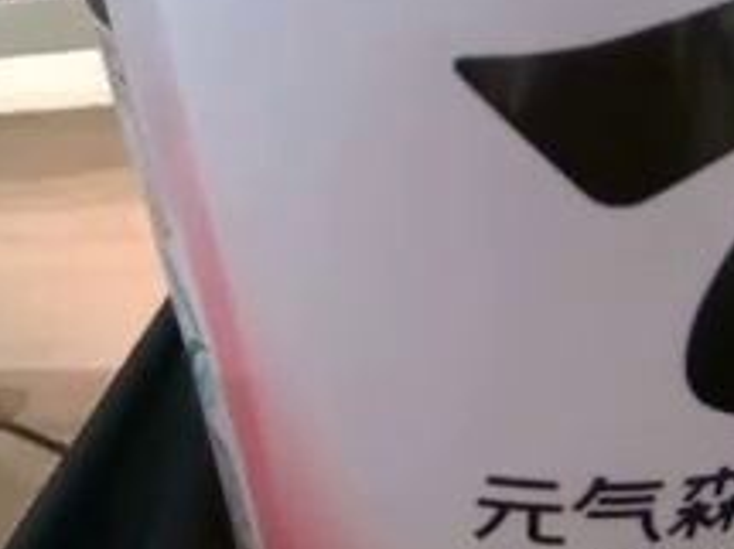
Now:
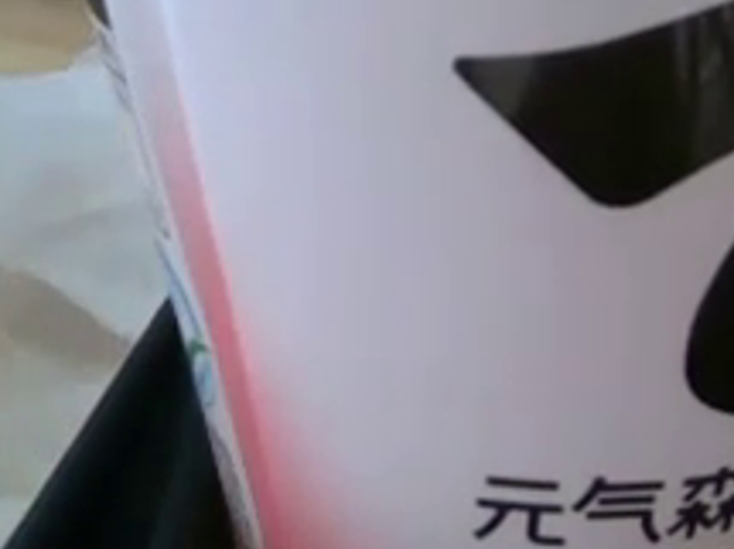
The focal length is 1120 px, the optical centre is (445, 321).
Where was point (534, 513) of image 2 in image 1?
moved
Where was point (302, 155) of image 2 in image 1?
moved
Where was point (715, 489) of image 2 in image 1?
on the gripper
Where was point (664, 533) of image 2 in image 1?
on the gripper
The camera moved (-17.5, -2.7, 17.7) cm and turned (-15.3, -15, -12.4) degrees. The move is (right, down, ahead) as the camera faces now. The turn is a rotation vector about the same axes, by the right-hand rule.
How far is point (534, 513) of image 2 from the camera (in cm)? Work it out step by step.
In image 1: it moved, so can't triangulate
Depth ≈ 7.2 cm
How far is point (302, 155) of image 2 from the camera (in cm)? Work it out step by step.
In image 1: it moved, so can't triangulate
Depth ≈ 5.8 cm
